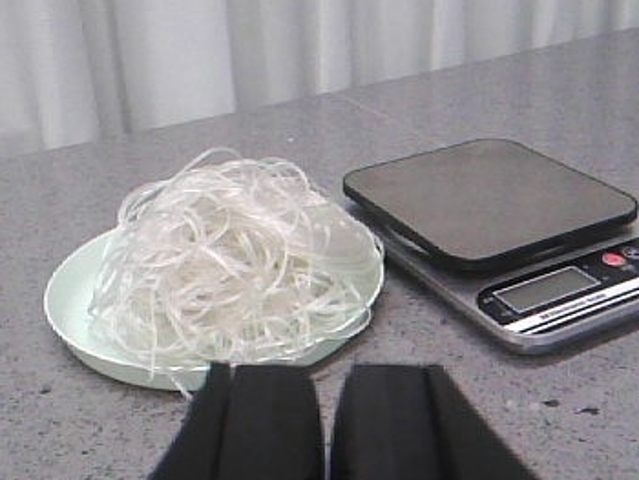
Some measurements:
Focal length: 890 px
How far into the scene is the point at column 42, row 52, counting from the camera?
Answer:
~727 mm
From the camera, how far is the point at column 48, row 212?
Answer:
~640 mm
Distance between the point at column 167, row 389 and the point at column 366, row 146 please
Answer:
~347 mm
